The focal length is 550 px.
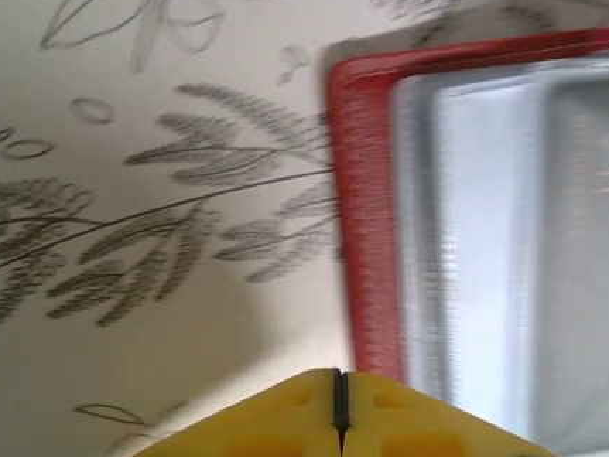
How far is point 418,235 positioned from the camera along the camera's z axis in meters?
0.109

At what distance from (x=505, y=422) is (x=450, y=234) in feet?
0.161

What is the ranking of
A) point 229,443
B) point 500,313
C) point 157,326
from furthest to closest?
1. point 500,313
2. point 157,326
3. point 229,443

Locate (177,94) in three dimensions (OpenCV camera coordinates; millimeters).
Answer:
(-20, -21, 86)

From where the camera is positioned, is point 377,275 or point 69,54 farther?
point 377,275

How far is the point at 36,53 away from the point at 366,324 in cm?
7.7

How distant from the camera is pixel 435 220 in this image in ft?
0.353

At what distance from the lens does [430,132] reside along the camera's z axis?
0.331 feet

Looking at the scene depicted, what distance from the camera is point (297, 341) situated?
4.29 inches

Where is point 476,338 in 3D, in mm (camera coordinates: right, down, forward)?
(37, 23, 117)

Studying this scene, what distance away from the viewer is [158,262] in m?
0.091

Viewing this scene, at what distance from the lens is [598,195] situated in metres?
0.106

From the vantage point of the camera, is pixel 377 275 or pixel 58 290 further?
pixel 377 275

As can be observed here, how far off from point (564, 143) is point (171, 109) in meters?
0.073

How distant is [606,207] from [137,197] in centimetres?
8.9

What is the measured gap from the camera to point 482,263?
0.111m

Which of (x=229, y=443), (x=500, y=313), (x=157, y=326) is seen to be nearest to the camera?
(x=229, y=443)

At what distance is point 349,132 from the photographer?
0.102 meters

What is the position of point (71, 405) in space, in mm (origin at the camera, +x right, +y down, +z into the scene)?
(-37, 28, 90)

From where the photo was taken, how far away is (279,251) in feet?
0.335

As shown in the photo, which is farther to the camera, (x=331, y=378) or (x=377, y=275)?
(x=377, y=275)
